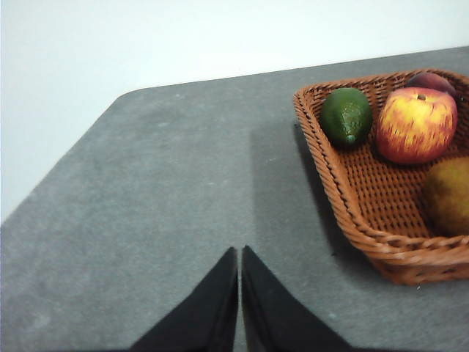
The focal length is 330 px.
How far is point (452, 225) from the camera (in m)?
0.235
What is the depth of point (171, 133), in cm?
50.6
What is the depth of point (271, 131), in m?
0.468
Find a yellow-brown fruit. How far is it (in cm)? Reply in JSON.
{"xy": [448, 195], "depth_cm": 23.7}
